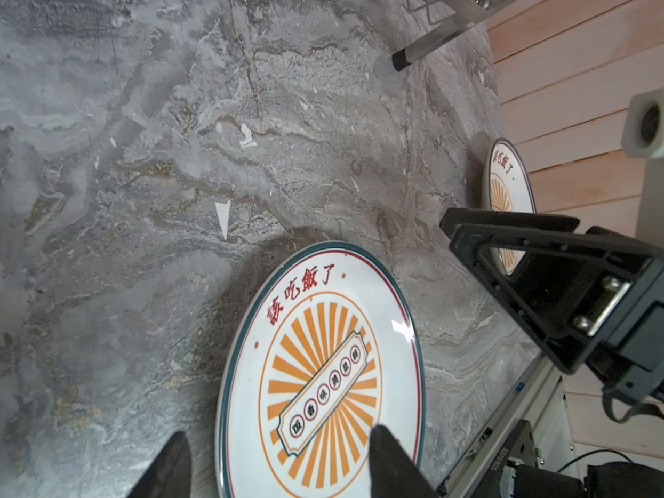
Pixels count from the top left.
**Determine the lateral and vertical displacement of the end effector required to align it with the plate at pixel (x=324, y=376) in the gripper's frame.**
right by 26 millimetres, then down by 80 millimetres

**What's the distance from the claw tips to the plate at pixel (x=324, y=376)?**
129 millimetres

